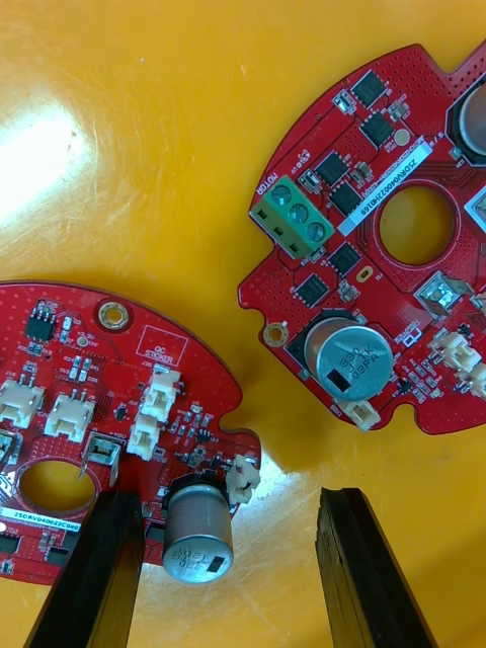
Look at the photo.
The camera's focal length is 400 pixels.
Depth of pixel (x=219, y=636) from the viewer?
5.1 inches.
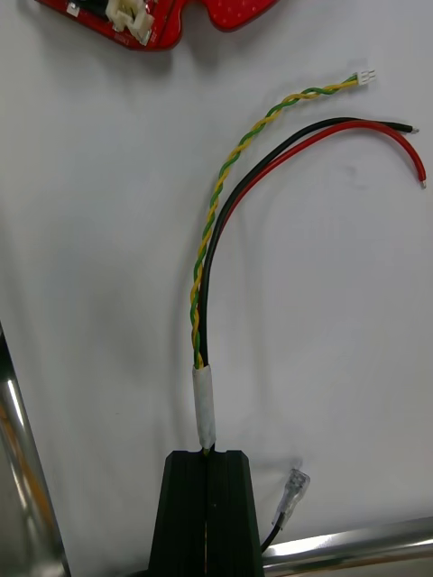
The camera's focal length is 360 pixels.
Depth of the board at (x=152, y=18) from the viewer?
3.2 inches.
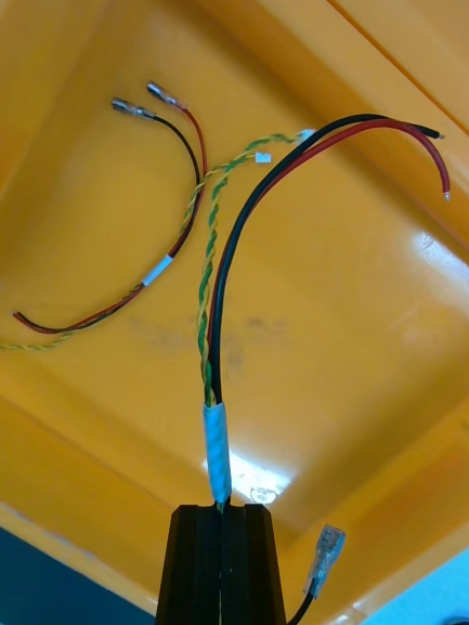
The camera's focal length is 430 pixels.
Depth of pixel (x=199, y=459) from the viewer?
11.9 inches.
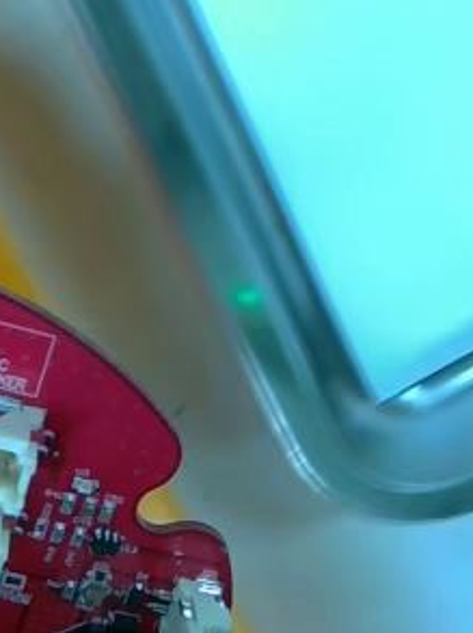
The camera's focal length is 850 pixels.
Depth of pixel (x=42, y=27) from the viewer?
7.3 inches.
